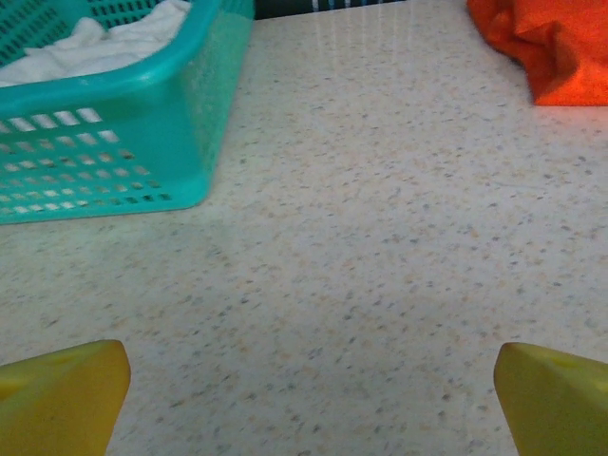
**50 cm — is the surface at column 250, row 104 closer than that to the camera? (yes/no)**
yes

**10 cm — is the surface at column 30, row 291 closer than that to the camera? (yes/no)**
no

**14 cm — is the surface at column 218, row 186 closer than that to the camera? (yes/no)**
no

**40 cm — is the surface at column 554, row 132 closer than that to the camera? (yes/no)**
yes

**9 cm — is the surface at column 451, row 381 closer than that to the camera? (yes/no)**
no

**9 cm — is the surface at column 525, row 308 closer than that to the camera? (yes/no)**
no

